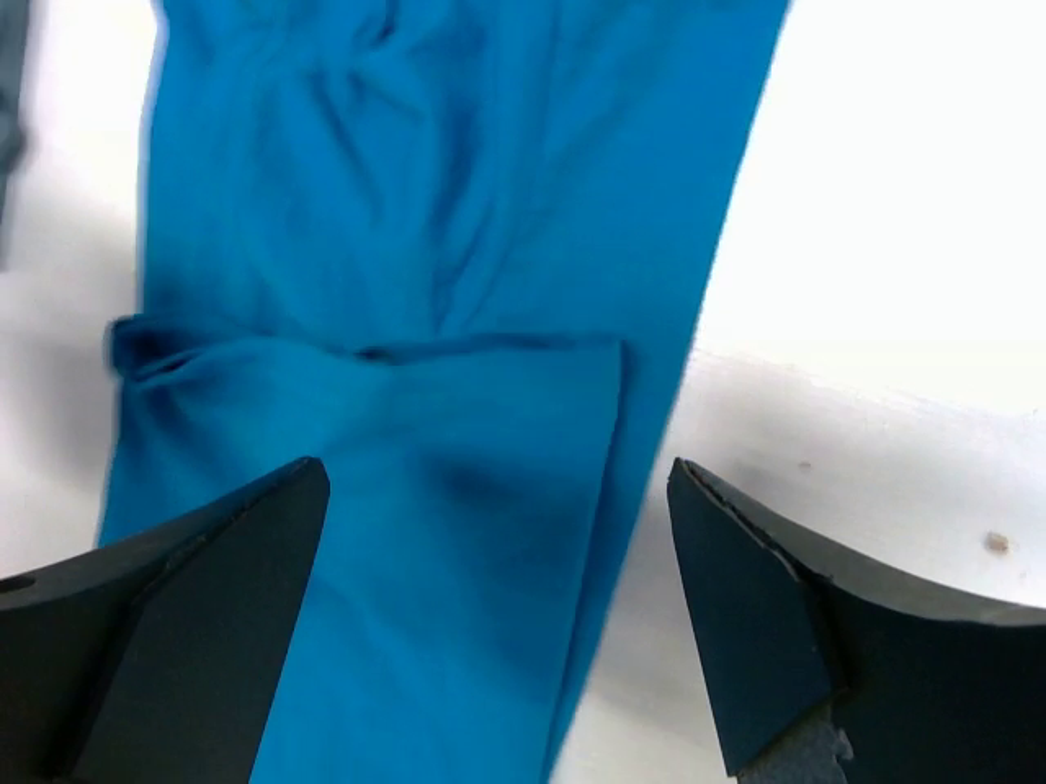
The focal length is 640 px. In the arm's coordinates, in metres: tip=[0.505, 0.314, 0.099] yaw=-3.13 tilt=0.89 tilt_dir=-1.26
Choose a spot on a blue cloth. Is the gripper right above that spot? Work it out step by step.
Blue cloth: at (433, 216)
Spot straight below the gripper: (577, 441)
Offset right in the picture ≈ -0.052 m
Offset up in the picture ≈ 0.078 m
Picture right, in the arm's axes = (cos(yaw), sin(yaw)) = (cos(-3.13), sin(-3.13)) = (-1.000, -0.012)
Picture up, in the arm's axes = (-sin(yaw), cos(yaw)) = (0.012, -1.000)
Move = offset right · picture right + offset up · picture up = -0.052 · (-1.000, -0.012) + 0.078 · (0.012, -1.000) = (0.053, -0.077) m
Goal = tip + move = (0.505, 0.314) + (0.053, -0.077) = (0.558, 0.237) m
Length of the move = √(0.053² + (-0.077)²) = 0.093 m
Lined up (within 0.02 m)? 0.093 ≥ 0.02, so no
